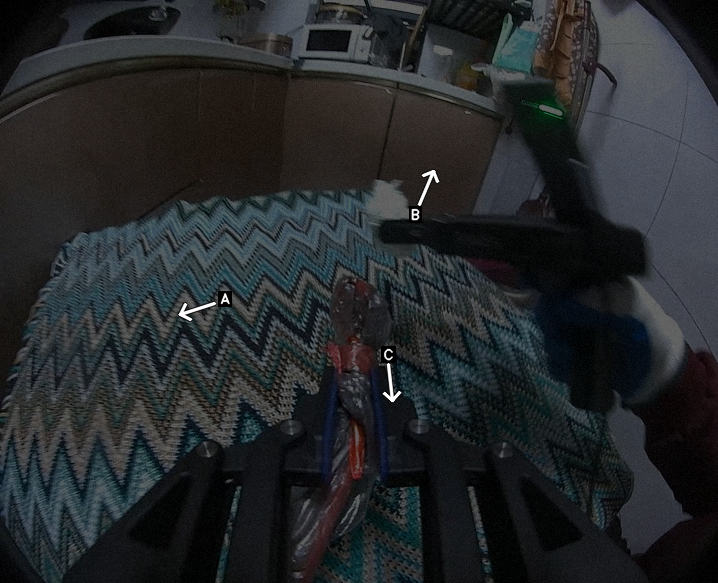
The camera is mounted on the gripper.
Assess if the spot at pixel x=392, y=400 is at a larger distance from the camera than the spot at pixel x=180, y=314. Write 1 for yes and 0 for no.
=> 0
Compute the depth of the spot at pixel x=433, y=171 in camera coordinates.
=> 104.8 centimetres
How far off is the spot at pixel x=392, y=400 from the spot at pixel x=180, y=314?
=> 21.5 centimetres
